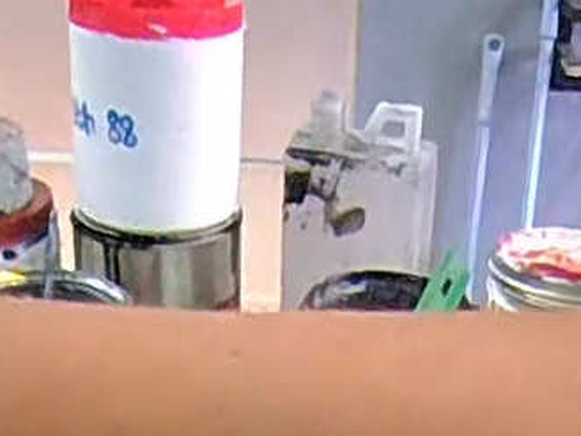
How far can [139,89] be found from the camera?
66.0cm

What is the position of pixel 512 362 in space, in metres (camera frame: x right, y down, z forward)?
(0.047, 0.031, 0.229)

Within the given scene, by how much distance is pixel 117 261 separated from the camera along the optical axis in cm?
70.7

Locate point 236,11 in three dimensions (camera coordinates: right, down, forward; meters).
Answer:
(-0.032, -0.124, 0.670)

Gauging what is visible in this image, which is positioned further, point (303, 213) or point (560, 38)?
point (560, 38)

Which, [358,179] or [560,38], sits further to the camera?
[560,38]

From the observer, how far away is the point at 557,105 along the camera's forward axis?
1.990 m

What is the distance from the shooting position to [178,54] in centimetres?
64.3

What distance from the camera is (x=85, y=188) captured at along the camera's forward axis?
0.714m

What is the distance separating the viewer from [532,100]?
200.9cm

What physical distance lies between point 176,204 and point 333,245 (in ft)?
0.349

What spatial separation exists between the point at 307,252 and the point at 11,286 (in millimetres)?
190

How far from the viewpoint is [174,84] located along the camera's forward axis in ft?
2.157

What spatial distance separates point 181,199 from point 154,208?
18 mm

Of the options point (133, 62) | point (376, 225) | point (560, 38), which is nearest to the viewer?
point (133, 62)

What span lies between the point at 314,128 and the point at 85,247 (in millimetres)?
166

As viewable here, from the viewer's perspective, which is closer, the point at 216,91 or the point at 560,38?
the point at 216,91

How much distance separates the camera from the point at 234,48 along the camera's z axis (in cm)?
67.0

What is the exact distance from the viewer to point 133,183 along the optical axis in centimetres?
69.8

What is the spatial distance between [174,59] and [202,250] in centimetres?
13.1

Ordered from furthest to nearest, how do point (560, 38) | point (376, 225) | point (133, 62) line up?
1. point (560, 38)
2. point (376, 225)
3. point (133, 62)

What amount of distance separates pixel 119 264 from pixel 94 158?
0.225 ft

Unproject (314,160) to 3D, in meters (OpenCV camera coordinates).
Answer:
(0.016, -0.037, 0.708)
